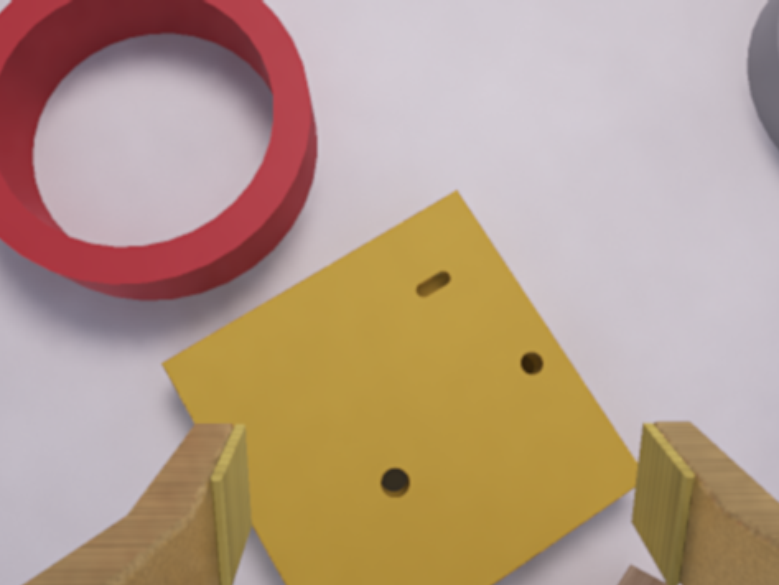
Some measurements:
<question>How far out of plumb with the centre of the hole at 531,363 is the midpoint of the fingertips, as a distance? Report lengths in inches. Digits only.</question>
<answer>1.5</answer>
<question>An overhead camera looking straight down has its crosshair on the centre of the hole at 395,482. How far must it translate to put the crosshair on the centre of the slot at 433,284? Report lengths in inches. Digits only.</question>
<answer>2.1</answer>
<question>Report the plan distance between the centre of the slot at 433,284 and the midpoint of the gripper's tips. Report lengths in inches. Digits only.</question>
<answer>1.8</answer>
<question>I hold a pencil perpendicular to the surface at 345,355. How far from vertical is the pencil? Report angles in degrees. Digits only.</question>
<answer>0</answer>
